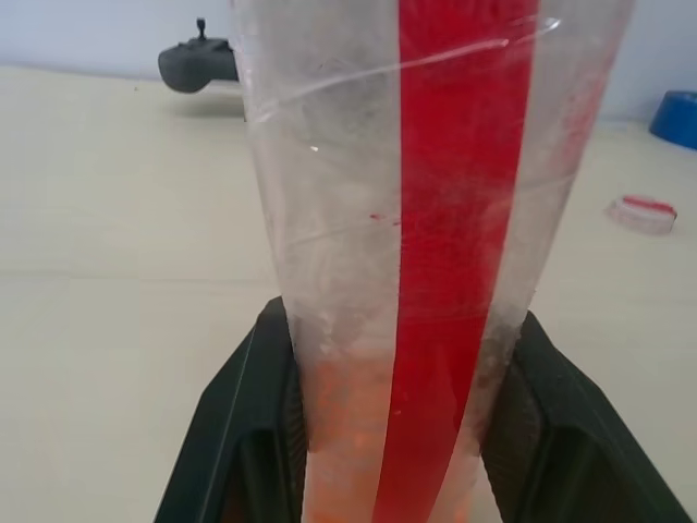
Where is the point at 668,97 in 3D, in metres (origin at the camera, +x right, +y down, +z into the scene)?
(0.374, -0.194, 0.499)

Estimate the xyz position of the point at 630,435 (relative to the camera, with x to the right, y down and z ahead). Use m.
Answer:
(0.040, 0.024, 0.060)

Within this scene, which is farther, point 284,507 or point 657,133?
point 657,133

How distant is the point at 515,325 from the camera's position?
65 millimetres

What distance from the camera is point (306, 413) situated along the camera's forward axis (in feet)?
0.237

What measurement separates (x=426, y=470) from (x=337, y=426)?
17mm

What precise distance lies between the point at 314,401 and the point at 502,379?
0.030 metres

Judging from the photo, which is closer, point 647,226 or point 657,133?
point 647,226

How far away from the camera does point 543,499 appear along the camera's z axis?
0.063m

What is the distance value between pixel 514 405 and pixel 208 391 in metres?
0.045

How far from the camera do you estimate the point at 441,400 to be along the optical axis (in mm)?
66

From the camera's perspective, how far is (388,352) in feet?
0.206

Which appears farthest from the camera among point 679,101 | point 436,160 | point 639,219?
point 679,101

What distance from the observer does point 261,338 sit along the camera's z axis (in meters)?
0.070

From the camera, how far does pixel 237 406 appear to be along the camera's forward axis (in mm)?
61

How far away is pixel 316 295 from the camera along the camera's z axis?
64mm

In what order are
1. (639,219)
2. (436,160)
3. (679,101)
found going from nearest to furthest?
(436,160), (639,219), (679,101)

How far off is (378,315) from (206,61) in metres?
0.375

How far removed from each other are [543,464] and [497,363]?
0.015m

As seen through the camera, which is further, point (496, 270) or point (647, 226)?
point (647, 226)

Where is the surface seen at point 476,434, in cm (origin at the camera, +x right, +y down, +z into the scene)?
(2.1, 2.9, 7.1)

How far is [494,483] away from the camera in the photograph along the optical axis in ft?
0.231
